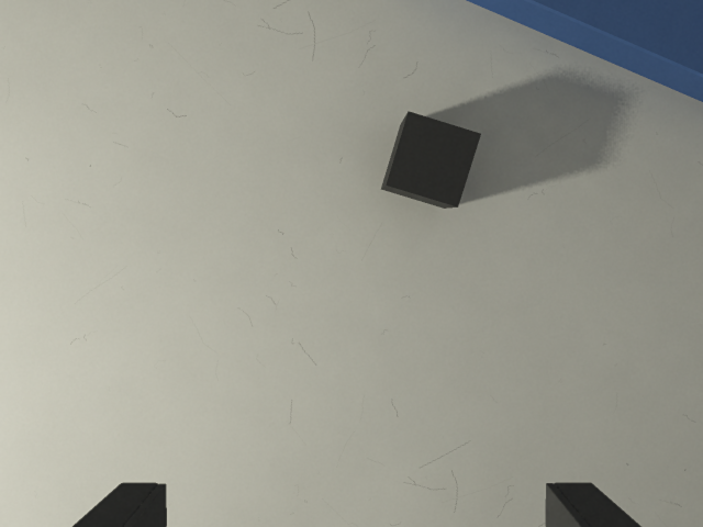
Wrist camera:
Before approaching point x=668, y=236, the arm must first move 13.5 centimeters to the right and 5.9 centimeters up.
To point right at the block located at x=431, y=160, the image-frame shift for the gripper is up.
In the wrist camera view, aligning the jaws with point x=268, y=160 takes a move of 3.7 centimeters to the left and 9.1 centimeters up.
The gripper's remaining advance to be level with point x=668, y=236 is 12.0 centimeters.
